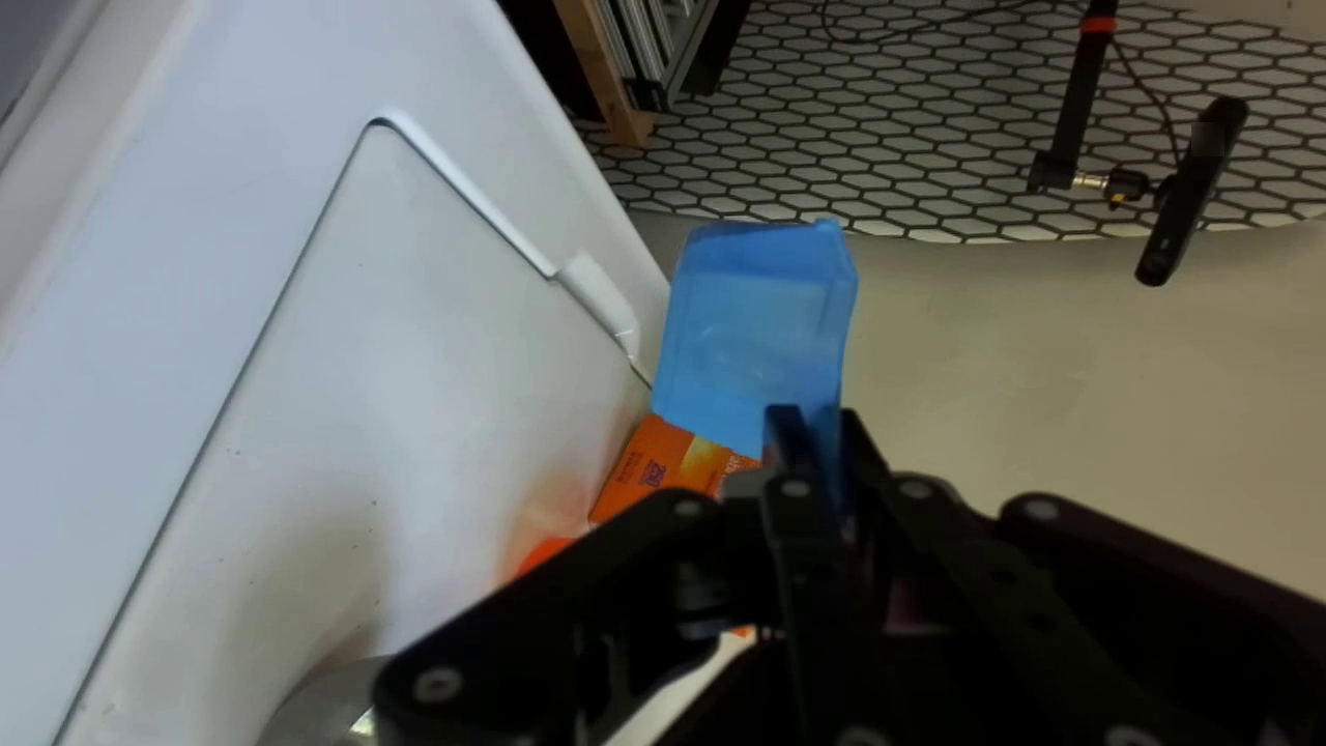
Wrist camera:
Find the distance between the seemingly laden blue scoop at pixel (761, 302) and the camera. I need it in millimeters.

176 millimeters, roughly.

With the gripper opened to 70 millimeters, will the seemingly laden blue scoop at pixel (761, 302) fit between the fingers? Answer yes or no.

yes

